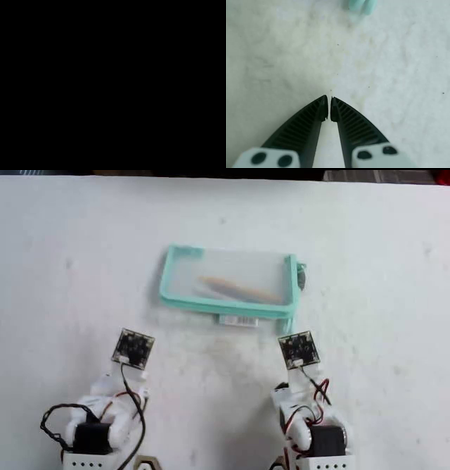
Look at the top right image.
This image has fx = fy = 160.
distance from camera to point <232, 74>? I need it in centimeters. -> Approximately 15.4 cm.
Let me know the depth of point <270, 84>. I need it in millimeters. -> Approximately 164 mm.
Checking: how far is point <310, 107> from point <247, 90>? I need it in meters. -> Approximately 0.082 m.
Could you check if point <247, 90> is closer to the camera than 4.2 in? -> Nope.
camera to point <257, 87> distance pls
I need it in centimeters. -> Approximately 16.2 cm.
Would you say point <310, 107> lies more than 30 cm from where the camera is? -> Nope.
